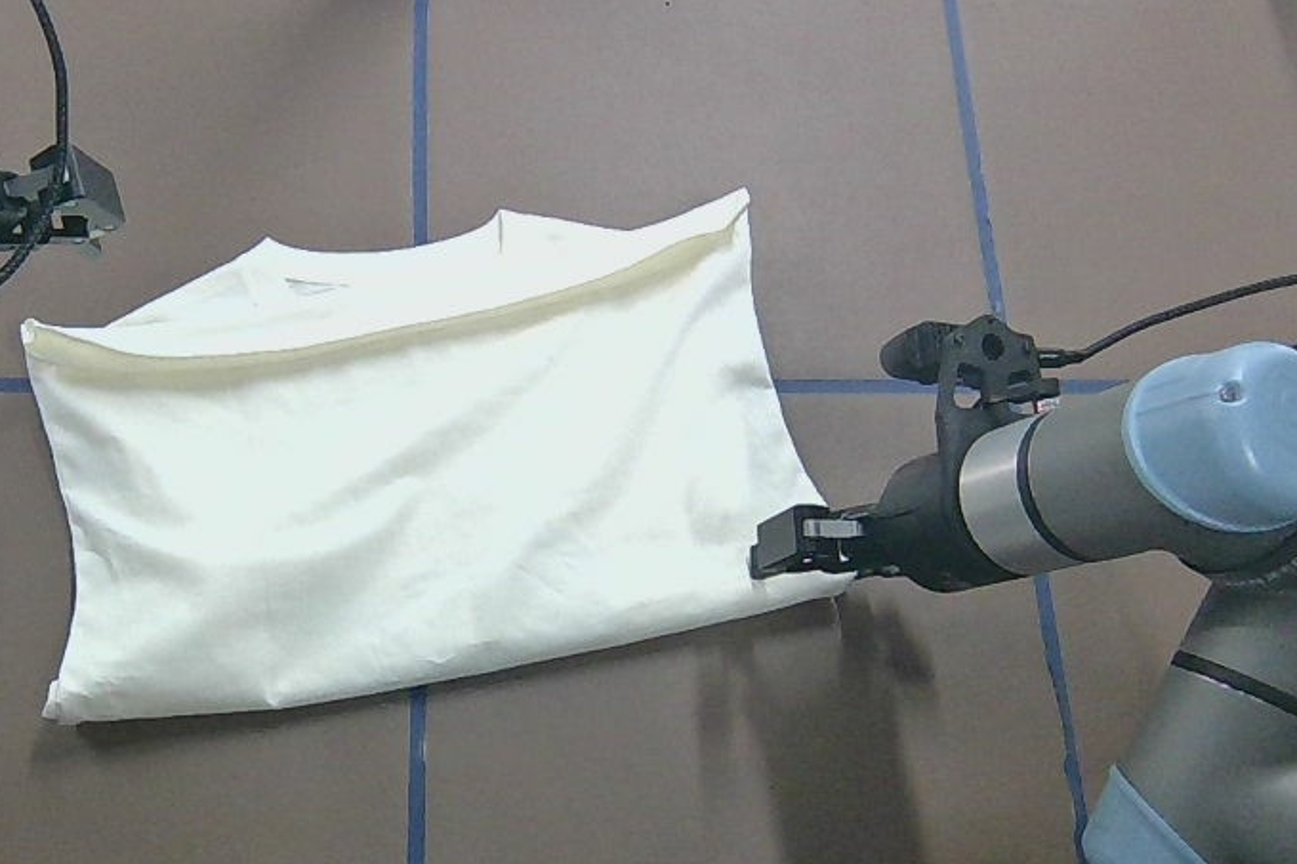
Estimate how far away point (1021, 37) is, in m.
1.005
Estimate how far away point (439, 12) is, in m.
1.015
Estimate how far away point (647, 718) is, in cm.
82.2
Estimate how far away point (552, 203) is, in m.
0.947
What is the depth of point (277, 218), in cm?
94.3
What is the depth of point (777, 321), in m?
0.921
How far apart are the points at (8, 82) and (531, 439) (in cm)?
47.6
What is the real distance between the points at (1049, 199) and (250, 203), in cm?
57.0
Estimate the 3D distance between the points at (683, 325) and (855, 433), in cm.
13.6
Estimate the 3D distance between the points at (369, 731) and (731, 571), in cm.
24.5
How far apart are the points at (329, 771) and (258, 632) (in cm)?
9.4
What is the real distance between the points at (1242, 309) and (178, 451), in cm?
73.9
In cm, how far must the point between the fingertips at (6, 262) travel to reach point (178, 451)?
18.3
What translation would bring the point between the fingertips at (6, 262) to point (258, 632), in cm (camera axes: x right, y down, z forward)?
12.0, 20.3, 9.8
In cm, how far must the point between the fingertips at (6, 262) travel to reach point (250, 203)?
27.2
